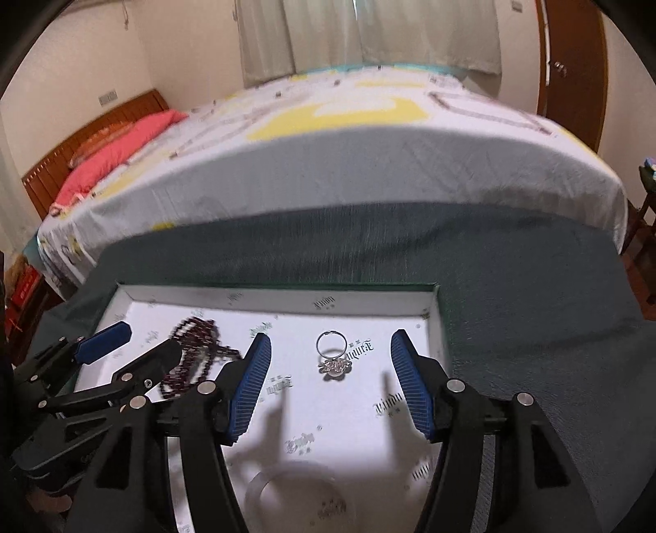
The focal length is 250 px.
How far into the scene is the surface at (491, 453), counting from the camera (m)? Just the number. 0.101
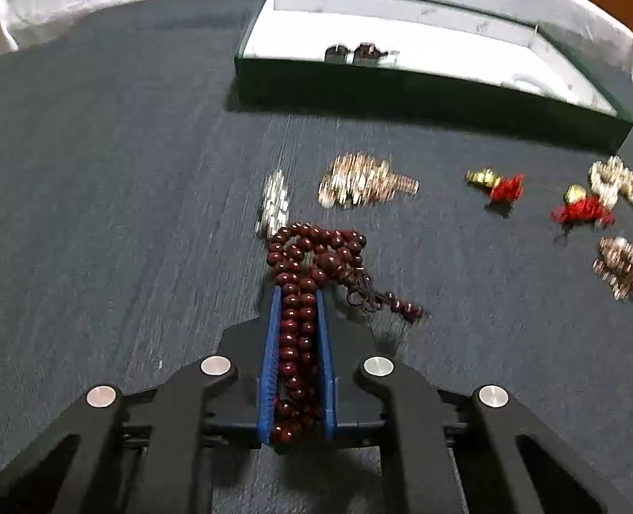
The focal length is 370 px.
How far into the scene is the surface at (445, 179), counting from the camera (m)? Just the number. 0.197
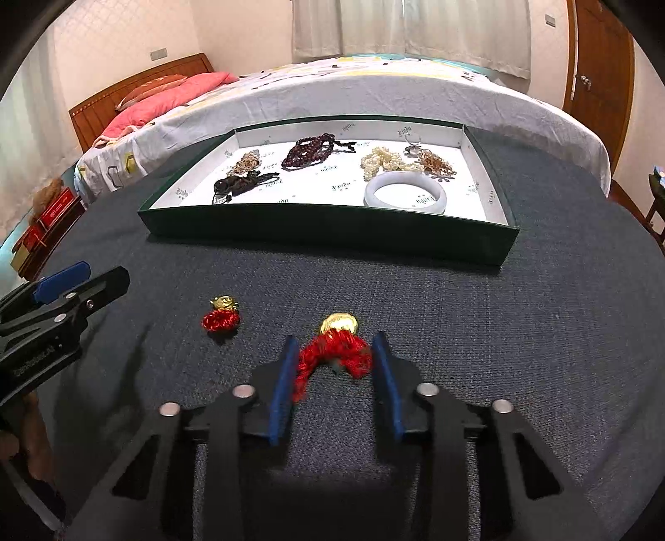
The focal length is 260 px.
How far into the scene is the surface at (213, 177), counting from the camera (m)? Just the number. 0.285
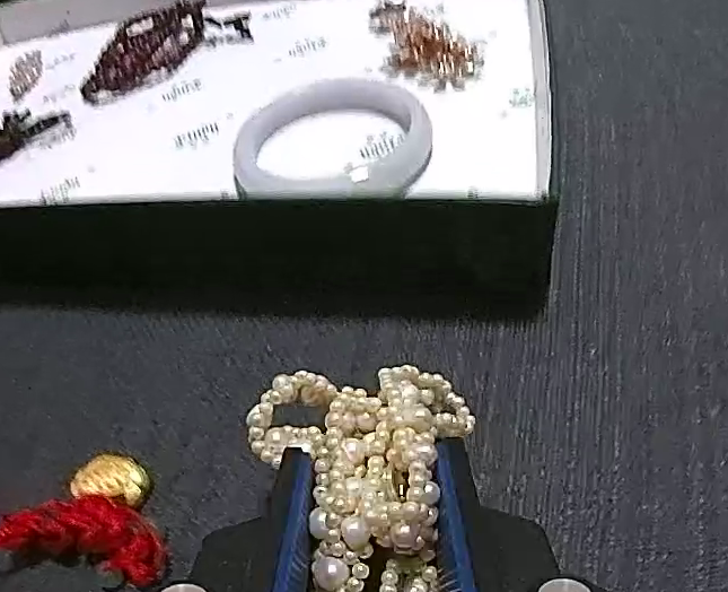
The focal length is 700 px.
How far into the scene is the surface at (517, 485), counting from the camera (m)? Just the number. 0.148
